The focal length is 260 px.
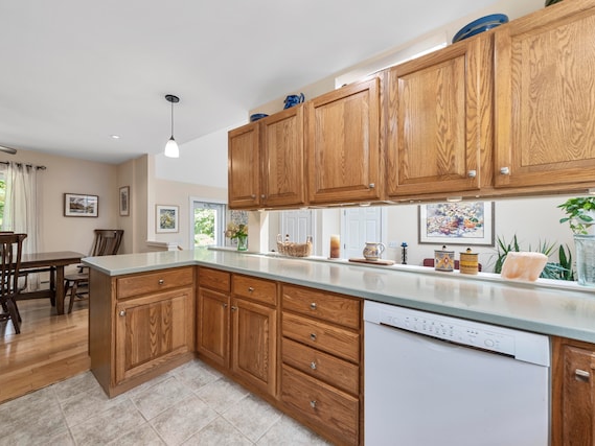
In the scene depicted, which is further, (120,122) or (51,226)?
(51,226)

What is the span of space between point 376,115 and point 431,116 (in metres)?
0.30

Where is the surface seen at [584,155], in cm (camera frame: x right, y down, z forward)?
(111, -27, 107)

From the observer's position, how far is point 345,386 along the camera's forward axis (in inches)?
50.4

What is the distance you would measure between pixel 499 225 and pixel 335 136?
302 cm

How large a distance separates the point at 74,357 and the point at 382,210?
4.13 meters

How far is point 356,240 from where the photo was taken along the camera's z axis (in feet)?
14.2

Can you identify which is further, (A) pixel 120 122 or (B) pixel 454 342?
(A) pixel 120 122

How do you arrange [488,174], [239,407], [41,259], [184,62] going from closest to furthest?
[488,174]
[239,407]
[184,62]
[41,259]

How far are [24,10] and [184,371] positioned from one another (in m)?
2.59

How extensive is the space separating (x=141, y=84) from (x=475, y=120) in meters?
2.57

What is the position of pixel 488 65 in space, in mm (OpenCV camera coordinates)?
(881, -733, 1242)

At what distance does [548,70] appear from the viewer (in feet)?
3.69

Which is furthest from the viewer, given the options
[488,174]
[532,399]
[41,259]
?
[41,259]

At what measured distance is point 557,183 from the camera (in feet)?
3.66

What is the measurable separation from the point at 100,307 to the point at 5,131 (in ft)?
10.9

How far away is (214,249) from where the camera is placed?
3023mm

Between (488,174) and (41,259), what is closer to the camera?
(488,174)

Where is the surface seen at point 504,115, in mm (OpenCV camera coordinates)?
(921, -483, 1203)

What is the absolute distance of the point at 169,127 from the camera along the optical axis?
3.28 meters

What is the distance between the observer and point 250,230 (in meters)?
2.70

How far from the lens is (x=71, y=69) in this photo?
77.9 inches

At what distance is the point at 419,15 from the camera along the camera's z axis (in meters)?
1.59
